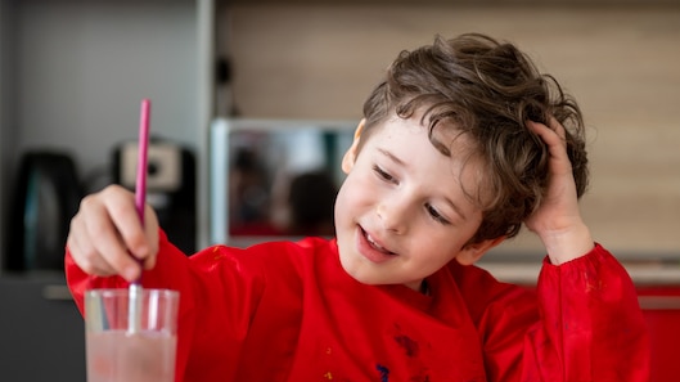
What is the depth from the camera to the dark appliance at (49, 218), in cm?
326.8
